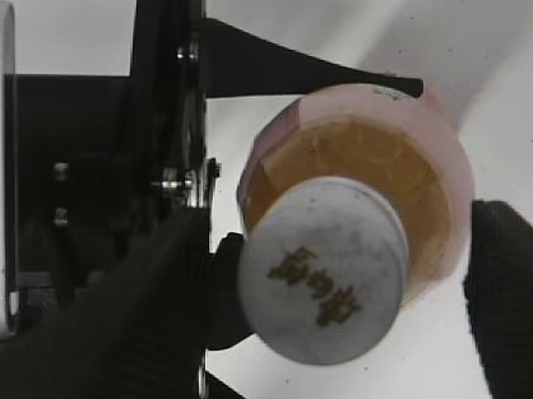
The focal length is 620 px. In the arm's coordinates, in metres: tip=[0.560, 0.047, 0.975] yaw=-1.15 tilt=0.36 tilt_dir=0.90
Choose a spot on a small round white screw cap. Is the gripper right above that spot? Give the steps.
Small round white screw cap: pixel (323, 269)
Where the gripper would land: (341, 249)
Gap right in the picture ≈ -0.001 m
Gap up in the picture ≈ 0.004 m
Picture right, in the arm's axes = (cos(yaw), sin(yaw)) = (cos(-1.15), sin(-1.15)) = (0.408, -0.913)
Picture up, in the arm's axes = (-sin(yaw), cos(yaw)) = (0.913, 0.408)
Move = gap right × picture right + gap up × picture up = -0.001 × (0.408, -0.913) + 0.004 × (0.913, 0.408) = (0.003, 0.003) m
Goal = tip + move = (0.560, 0.047) + (0.003, 0.003) = (0.563, 0.050) m
Length of the move = √(0.003² + 0.003²) = 0.004 m
Lined up (within 0.02 m)? 0.004 < 0.02, so yes
